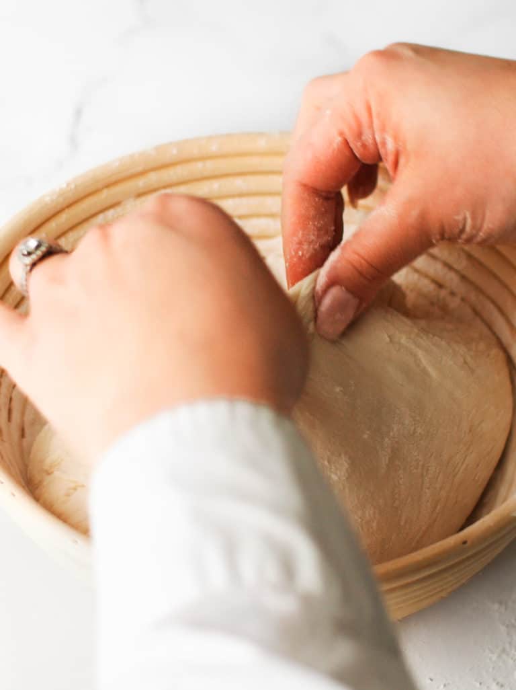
Prompt: length the bread dough @ (x=375, y=417) please
[m] A rough figure will do.
Response: 0.22

Prompt: how big is the silver ring lengthwise
[m] A rough figure will do.
Response: 0.02

Prompt: The silver ring — depth, in m? A rough figure will do.
Response: 0.45

Prompt: The silver ring @ (x=34, y=257) to the bread dough @ (x=375, y=417), how far, in m? A rough figure will do.
Response: 0.17

